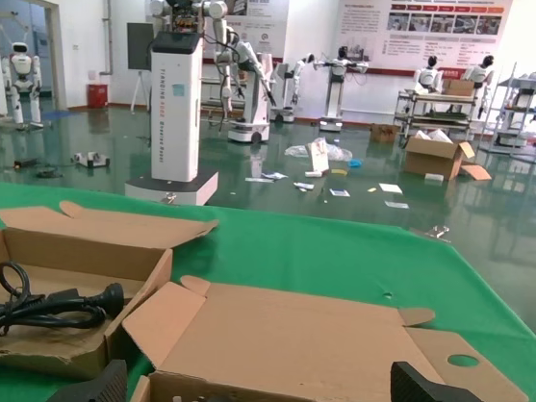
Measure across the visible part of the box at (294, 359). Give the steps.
Real span ≈ 30.5 cm
Edges: (145, 352), (496, 370)
Apparent span = √((496 − 145)² + (370 − 352)²) = 351 px
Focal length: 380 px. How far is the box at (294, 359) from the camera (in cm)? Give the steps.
Distance = focal length × real span / apparent span = 380 × 30.5 / 351 = 33.0 cm
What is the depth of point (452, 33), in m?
6.04
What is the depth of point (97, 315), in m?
0.41
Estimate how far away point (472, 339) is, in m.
0.43
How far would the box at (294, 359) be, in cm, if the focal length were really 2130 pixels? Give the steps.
Distance = focal length × real span / apparent span = 2130 × 30.5 / 351 = 185.1 cm
